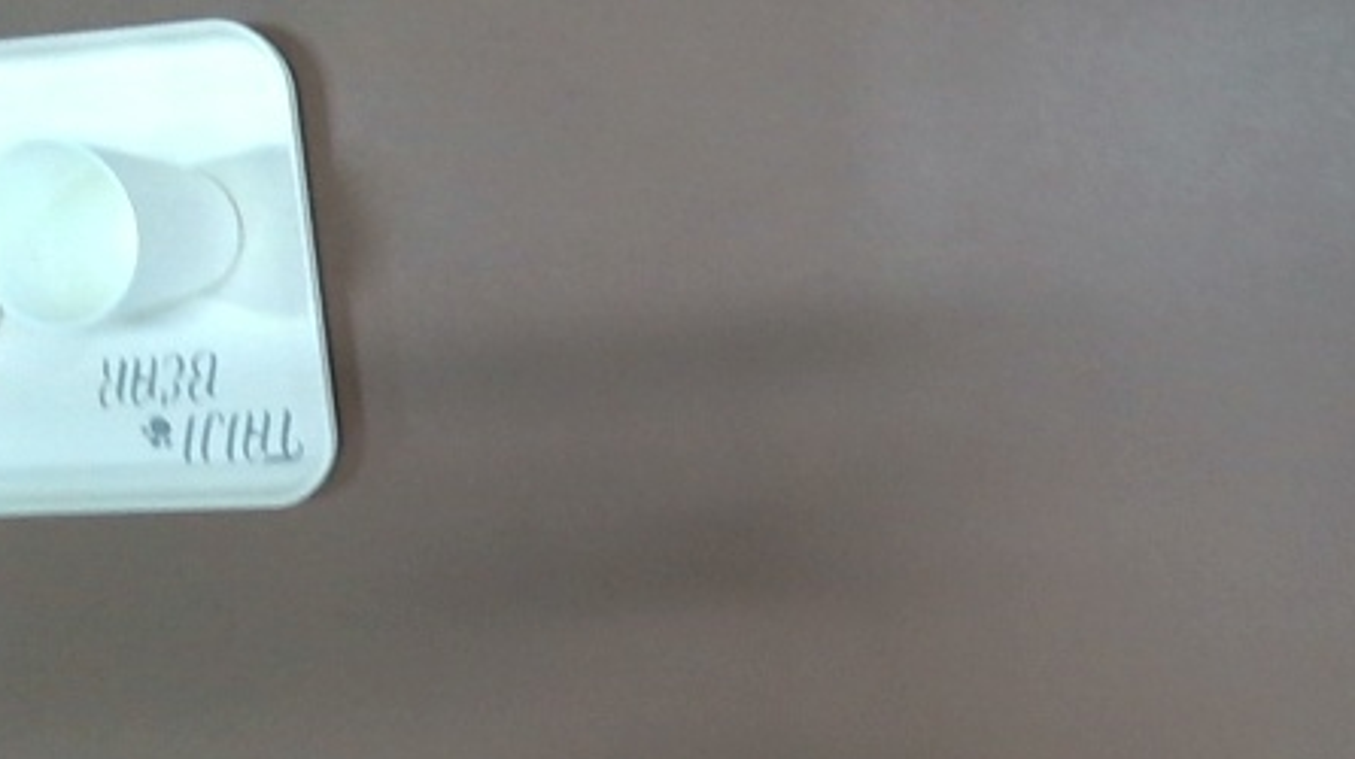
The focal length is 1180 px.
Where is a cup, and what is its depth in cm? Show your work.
Pixel: (86, 235)
Edges: (101, 150), (101, 320)
Span in the image = 320 − 150 = 170 px
Physical span ≈ 6.7 cm
Depth = focal length × physical span ÷ span in the image = 1180 × 6.7 ÷ 170 = 46.5 cm
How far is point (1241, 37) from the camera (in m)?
0.468
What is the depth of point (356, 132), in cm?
52.5
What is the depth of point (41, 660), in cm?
59.0
